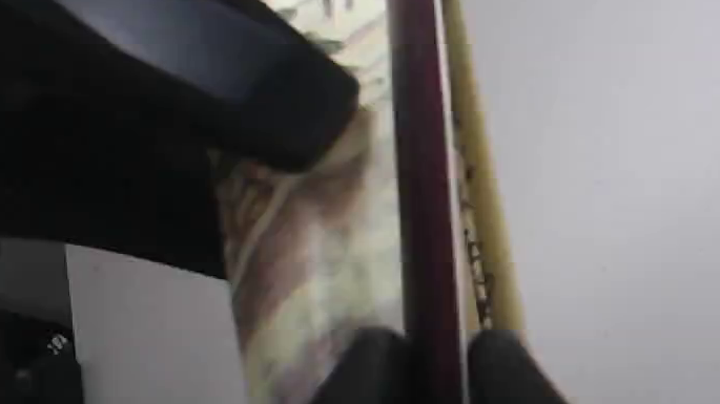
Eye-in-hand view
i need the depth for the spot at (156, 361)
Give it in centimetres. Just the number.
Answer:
55.3
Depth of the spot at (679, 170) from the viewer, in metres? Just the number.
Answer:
0.321
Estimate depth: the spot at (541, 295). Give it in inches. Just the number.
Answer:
13.7
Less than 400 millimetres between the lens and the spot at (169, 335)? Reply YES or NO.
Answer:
NO.
